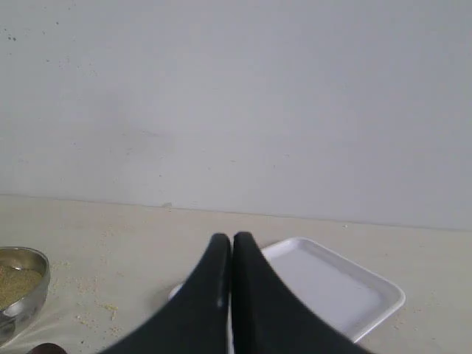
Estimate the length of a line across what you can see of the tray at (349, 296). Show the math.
Actual span ≈ 19.4 cm
Opposite edges: (276, 242), (383, 320)
Span in the image = √((383 − 276)² + (320 − 242)²) = 132 px
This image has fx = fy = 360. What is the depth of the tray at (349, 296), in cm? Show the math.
Distance = focal length × actual span / span in the image = 360 × 19.4 / 132 = 52.9 cm
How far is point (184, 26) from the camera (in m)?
0.616
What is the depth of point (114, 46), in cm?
64.6
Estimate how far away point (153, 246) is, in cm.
59.3
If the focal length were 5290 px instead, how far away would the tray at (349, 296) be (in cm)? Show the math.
Distance = focal length × actual span / span in the image = 5290 × 19.4 / 132 = 777.5 cm
